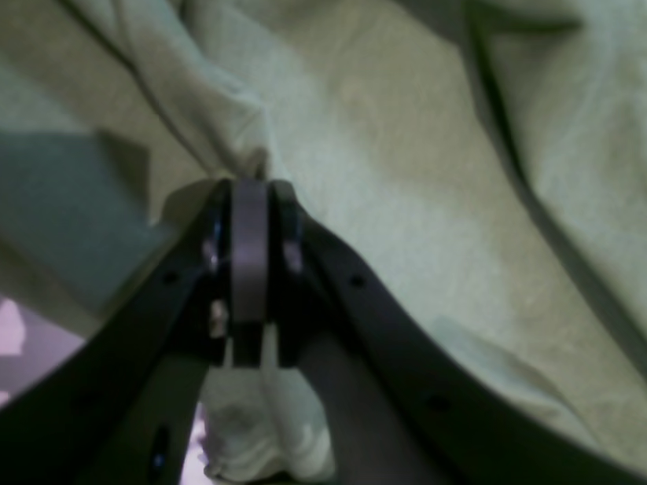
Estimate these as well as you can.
quick q: the point at (239,266) farther from cam than the point at (424,465)? Format: JSON

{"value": true}

Please compare the point at (53,27) and the point at (170,290) and say which is nearer to the camera. Format: JSON

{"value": "point at (170,290)"}

Which sits in front relative to the camera, the point at (205,234) or the point at (579,463)? Format: JSON

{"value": "point at (579,463)"}

Depth to the point at (347,282), please. I need it in mm. Format: JSON

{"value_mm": 81}

